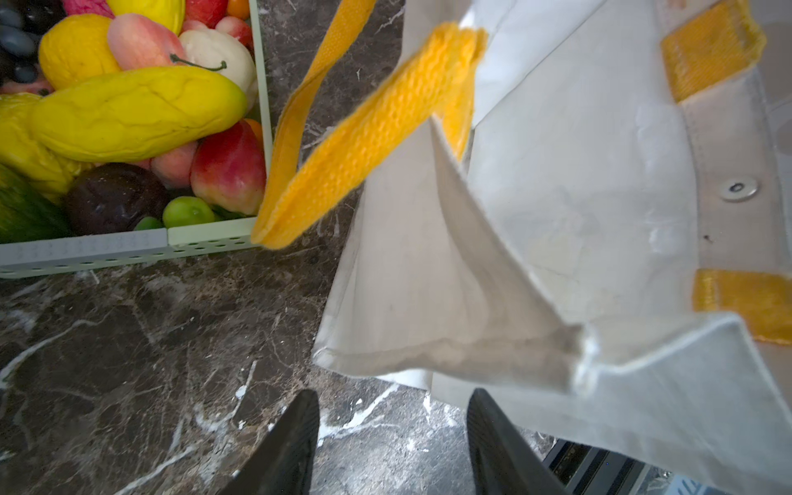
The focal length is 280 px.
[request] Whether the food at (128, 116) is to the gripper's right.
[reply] nope
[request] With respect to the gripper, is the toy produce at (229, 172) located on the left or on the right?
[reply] Confirmed: left.
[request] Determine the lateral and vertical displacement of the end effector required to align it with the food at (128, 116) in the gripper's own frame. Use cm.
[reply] It's 16.8 centimeters to the left and 7.9 centimeters up in the gripper's frame.
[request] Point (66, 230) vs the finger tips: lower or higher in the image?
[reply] Point (66, 230) is higher in the image.
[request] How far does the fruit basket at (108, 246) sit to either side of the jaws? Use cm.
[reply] About 16.5 centimeters to the left, I think.
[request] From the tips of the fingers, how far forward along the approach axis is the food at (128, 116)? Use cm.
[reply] Around 13.5 centimeters forward.
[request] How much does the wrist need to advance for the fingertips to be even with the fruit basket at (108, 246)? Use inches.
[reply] Roughly 3.4 inches ahead of the tips.
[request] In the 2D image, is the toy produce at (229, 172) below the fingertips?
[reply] Nope.
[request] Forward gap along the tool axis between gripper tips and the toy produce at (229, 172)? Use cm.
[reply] 15.7 centimeters or so.
